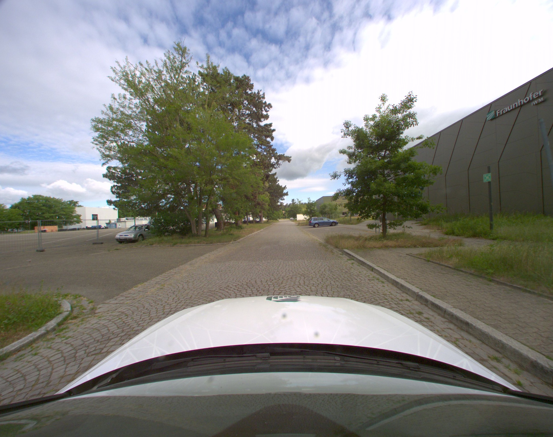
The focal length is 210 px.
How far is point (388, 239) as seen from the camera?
9879mm

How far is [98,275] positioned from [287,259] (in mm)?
6021

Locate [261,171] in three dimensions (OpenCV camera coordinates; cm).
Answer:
(-126, -299, 1377)

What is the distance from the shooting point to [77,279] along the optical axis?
6.05m

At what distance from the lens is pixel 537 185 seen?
14.1 metres

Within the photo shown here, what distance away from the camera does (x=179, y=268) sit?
7.19m

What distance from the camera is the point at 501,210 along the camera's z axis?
47.3 feet

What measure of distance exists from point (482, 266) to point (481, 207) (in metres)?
19.4

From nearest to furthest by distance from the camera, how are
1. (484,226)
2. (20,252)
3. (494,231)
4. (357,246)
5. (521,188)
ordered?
1. (357,246)
2. (494,231)
3. (484,226)
4. (20,252)
5. (521,188)

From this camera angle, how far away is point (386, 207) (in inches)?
406

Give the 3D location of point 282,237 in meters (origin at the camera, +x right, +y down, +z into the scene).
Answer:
(0.15, 1.57, 16.34)

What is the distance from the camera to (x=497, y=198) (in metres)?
17.0

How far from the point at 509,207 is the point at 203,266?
22.5 m

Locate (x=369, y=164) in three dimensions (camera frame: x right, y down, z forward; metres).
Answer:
(4.34, -2.53, 10.06)

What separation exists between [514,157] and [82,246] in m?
33.1

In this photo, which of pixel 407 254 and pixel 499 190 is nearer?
pixel 407 254

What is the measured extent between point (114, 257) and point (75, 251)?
5866 mm

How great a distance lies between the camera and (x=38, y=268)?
7841 mm

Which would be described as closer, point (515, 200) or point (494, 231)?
point (494, 231)

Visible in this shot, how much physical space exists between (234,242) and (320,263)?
9.11 meters

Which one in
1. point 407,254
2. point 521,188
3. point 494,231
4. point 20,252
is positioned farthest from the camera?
point 521,188

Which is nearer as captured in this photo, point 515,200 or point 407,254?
point 407,254

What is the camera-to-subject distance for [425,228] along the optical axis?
16741 mm
